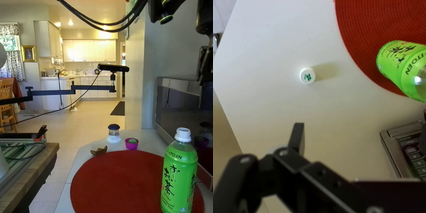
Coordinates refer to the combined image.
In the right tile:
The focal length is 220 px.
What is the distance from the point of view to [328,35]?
0.390m

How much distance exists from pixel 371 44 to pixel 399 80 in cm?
14.3

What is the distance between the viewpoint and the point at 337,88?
1.385ft

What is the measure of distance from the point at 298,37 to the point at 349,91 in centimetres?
13.8

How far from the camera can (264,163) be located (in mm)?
114

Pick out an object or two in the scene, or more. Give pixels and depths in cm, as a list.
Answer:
- white cap [307,75]: 40.4 cm

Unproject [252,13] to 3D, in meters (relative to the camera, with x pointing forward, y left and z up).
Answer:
(0.385, 0.118, 0.164)

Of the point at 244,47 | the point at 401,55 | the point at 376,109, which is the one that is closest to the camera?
the point at 401,55

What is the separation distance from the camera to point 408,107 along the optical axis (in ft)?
1.407

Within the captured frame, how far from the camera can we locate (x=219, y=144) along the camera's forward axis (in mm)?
757

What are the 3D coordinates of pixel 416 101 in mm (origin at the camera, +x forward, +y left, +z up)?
(425, -191, 9)

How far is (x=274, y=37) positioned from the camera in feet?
1.300

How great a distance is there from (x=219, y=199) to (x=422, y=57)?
0.793 ft

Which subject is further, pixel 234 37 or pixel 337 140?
pixel 337 140

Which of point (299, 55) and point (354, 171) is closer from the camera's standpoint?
point (299, 55)

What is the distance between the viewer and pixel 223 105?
1.453ft

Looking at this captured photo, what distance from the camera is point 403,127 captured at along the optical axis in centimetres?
42.0

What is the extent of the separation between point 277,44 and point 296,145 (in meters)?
0.313
